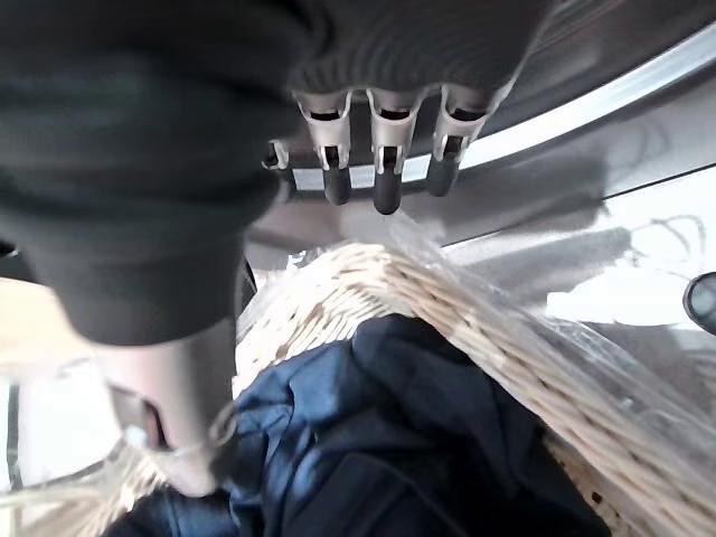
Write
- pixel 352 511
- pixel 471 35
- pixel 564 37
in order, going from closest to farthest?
1. pixel 471 35
2. pixel 352 511
3. pixel 564 37

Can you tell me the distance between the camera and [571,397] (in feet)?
0.393

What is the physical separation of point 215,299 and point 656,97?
11.37 inches

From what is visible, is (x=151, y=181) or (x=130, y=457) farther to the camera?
(x=130, y=457)

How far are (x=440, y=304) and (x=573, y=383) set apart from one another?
0.053 meters

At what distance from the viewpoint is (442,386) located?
143mm

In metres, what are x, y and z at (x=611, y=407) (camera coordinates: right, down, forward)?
(0.088, 0.040, 0.116)

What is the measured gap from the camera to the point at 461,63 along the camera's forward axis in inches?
2.64

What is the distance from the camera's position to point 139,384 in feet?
0.215

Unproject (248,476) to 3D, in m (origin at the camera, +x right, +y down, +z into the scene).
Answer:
(-0.037, 0.077, 0.144)

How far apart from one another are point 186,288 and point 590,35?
0.771 ft

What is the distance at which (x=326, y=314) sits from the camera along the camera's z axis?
0.196 metres

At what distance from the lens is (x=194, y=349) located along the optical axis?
65 millimetres

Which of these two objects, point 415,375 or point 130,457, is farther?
point 130,457

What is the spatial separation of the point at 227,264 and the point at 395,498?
105mm

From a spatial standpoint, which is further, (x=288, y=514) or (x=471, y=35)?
(x=288, y=514)

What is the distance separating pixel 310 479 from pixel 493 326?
9.1 centimetres

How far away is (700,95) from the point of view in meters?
0.211

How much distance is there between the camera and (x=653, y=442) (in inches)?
4.31

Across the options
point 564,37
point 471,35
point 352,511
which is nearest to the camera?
point 471,35

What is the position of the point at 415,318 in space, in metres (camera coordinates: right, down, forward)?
(0.034, 0.015, 0.160)

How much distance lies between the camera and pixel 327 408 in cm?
14.8

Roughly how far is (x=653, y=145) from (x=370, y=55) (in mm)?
297
